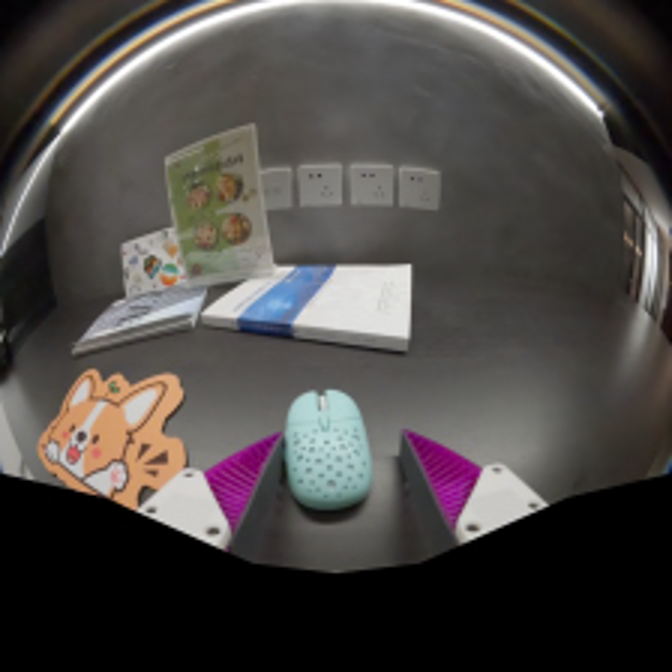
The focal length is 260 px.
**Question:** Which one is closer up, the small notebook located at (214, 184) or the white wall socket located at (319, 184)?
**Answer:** the small notebook

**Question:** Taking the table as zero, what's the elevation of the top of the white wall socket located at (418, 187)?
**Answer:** 22.5 cm

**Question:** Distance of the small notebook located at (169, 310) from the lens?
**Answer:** 40.3 cm

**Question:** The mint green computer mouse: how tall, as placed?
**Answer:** 4.7 cm

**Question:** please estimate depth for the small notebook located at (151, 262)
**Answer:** 50.2 cm

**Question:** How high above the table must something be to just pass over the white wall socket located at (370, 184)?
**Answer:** 22.6 cm

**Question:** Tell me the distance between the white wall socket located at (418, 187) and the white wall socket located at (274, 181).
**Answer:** 29.5 cm

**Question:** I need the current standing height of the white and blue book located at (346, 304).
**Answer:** 3.2 cm

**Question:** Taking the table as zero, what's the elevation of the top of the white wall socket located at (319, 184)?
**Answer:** 22.8 cm

